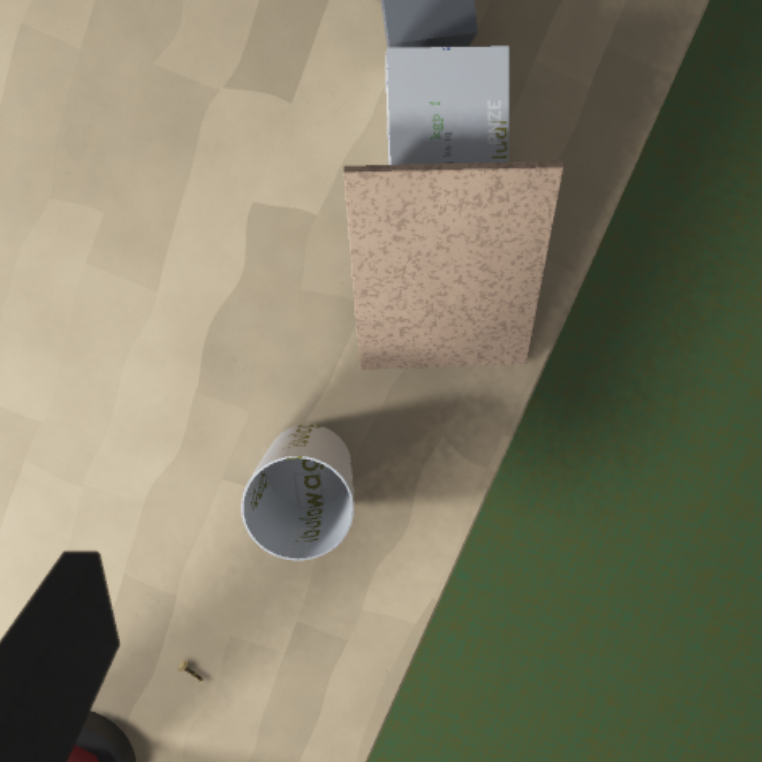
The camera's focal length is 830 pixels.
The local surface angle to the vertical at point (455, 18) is 90°.
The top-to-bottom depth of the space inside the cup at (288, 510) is 6.8 centimeters.
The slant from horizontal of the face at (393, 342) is 41°.
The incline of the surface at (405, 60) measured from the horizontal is 0°.
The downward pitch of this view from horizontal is 77°.
